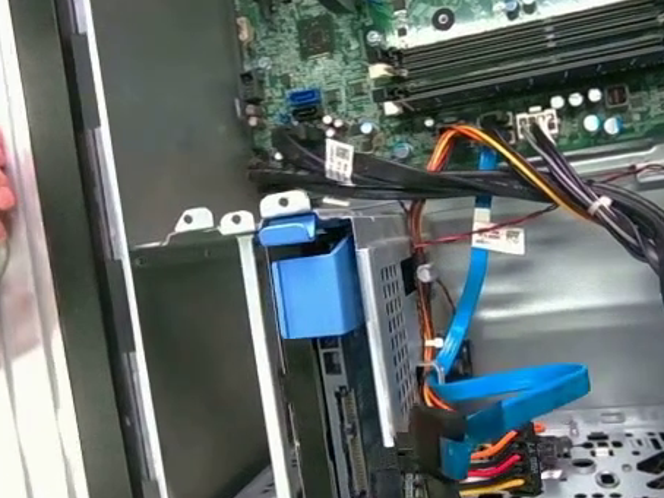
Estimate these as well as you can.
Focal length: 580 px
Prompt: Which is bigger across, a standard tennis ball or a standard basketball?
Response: A basketball

Prompt: Identify whichever of the spot at pixel column 438, row 54 and the spot at pixel column 407, row 395 lies farther from the camera.
Response: The spot at pixel column 438, row 54

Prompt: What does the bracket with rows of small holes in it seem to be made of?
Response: It seems to be made of bare, silvery metal.

Prompt: Distance from camera to the black connector at pixel column 421, row 456: does it exceed 10 inches?
Response: No

Prompt: Depth-wise, the spot at pixel column 16, row 256 or the spot at pixel column 417, row 352: which comes first?
Response: The spot at pixel column 417, row 352

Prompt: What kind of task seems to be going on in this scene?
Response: Working inside an open computer

Prompt: How far into the scene is the spot at pixel column 89, row 88, counting from the camera?
Response: 7.9 inches

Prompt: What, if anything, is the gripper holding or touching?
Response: Nothing that can be seen

